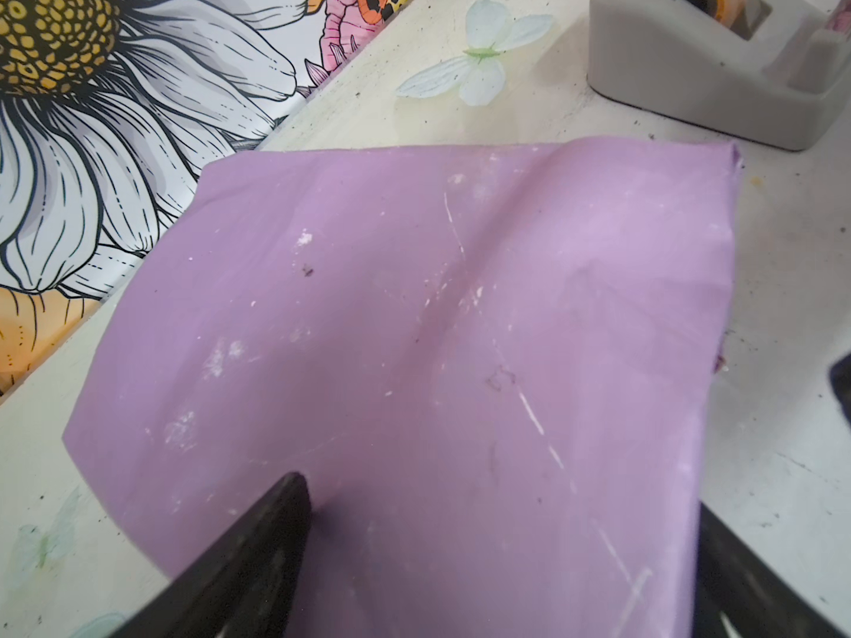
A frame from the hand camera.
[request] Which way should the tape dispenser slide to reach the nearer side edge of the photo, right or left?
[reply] Right.
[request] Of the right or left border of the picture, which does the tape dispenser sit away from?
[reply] Left.
